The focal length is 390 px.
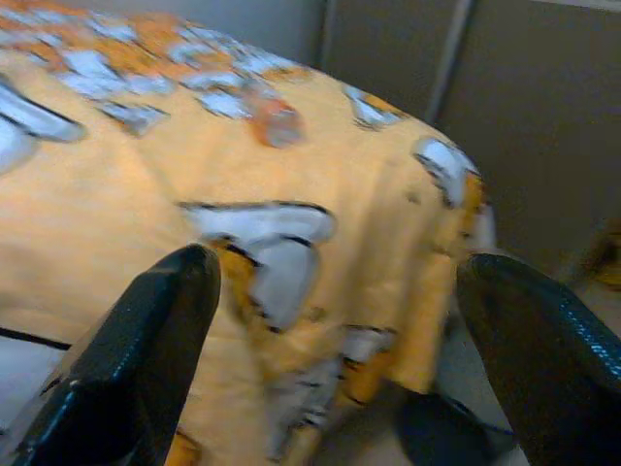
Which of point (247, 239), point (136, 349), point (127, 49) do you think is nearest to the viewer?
point (136, 349)

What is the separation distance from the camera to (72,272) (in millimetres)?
307

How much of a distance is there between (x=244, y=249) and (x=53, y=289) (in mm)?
171

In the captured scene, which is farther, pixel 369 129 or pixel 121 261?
pixel 369 129

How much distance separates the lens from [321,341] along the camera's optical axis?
20.17 inches

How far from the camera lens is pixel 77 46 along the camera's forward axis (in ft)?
2.578

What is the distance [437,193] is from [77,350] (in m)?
0.571

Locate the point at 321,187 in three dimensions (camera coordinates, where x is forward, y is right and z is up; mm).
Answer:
(473, 14, 52)

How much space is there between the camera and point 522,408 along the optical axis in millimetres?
78

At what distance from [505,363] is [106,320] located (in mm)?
78

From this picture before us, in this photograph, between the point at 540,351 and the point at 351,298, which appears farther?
the point at 351,298

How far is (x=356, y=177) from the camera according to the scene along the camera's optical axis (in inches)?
19.83

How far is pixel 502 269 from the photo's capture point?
88mm

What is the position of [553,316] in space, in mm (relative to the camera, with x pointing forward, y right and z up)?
(70, 43, -15)

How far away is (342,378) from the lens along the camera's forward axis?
0.598 metres

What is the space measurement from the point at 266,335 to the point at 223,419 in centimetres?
10.4

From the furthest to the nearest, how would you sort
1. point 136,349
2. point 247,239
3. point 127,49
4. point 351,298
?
point 127,49, point 351,298, point 247,239, point 136,349

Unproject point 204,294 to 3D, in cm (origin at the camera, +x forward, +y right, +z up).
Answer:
(9.2, -2.5, -1.5)

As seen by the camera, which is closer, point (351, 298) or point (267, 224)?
point (267, 224)

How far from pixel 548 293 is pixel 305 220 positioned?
15.02 inches

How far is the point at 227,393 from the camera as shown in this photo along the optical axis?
377 mm

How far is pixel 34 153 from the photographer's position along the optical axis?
1.121ft

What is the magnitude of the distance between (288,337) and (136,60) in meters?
0.605
